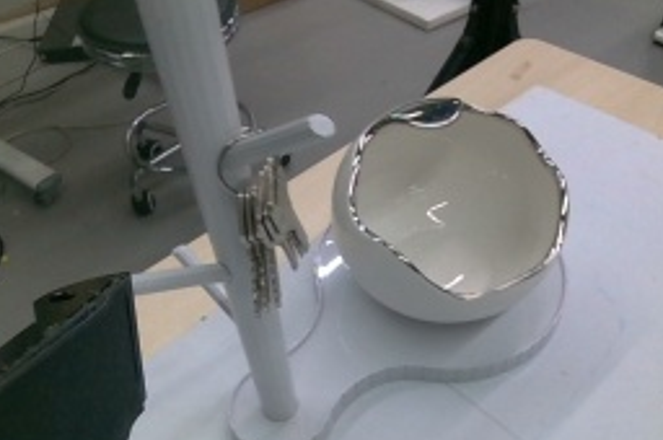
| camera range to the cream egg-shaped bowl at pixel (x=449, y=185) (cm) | 36.4 |
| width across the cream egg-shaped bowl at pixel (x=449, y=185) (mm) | 125 |
